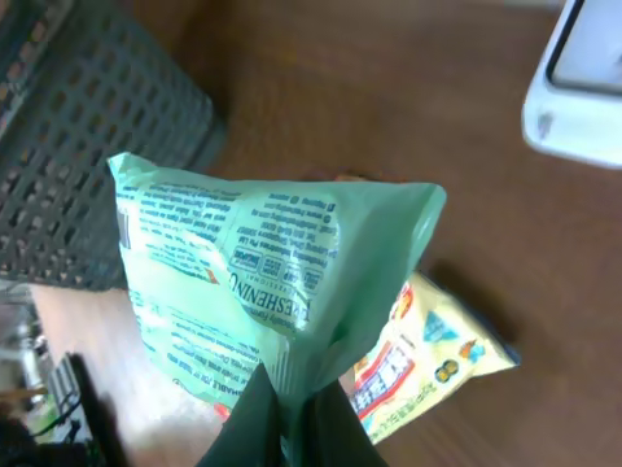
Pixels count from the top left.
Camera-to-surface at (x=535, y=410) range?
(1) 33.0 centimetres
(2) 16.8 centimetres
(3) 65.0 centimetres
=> (1) 33.0 centimetres
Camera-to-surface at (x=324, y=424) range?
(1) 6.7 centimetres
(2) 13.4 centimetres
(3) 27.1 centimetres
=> (1) 6.7 centimetres
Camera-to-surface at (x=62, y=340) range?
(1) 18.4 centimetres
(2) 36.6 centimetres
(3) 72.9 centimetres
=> (3) 72.9 centimetres
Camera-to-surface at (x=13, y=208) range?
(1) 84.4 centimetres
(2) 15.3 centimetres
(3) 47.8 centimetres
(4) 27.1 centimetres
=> (3) 47.8 centimetres
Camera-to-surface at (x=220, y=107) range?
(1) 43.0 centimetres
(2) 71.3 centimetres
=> (2) 71.3 centimetres
